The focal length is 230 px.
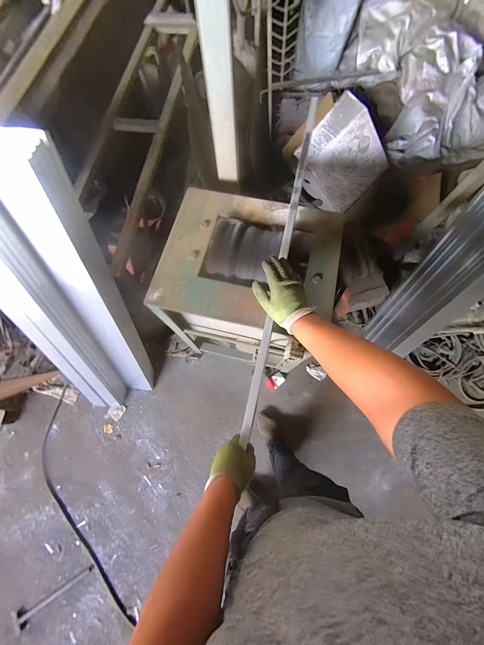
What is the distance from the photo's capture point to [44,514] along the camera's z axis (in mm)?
1127

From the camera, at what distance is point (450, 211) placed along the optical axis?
101.0 cm

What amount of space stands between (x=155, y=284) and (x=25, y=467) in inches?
49.81

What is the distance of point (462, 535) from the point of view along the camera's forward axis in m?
0.187

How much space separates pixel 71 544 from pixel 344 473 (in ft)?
4.484

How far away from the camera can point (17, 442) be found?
1197mm

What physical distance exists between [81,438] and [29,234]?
3.496 feet

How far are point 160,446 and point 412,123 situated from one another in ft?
7.486

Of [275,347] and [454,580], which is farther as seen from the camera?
[275,347]

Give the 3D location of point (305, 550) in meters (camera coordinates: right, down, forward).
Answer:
(0.084, 0.302, 0.308)

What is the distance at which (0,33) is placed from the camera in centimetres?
153.4

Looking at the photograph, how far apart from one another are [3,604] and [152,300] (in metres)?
1.544

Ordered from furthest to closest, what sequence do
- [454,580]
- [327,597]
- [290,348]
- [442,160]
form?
[442,160], [290,348], [327,597], [454,580]

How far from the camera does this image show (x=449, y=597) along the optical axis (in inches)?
6.83

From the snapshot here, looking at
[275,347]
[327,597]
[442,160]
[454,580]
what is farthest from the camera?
[442,160]

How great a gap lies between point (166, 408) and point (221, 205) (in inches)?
42.18

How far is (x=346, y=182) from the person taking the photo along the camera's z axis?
1.312 m

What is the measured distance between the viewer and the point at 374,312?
1.367 meters

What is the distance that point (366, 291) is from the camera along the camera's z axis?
119.8cm

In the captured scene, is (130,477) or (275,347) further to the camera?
(130,477)

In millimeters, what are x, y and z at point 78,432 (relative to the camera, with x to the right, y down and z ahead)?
(-880, 592, 1249)

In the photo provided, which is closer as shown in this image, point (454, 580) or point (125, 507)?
point (454, 580)

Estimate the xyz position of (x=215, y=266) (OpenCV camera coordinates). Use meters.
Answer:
(-0.088, -0.181, 0.758)
